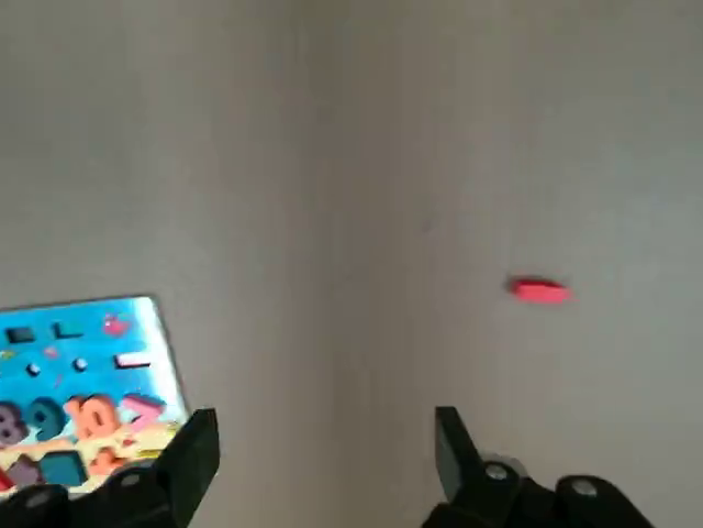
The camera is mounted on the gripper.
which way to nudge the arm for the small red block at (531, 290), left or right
Right.

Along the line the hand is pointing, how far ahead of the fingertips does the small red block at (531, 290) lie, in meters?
Roughly 0.142 m.

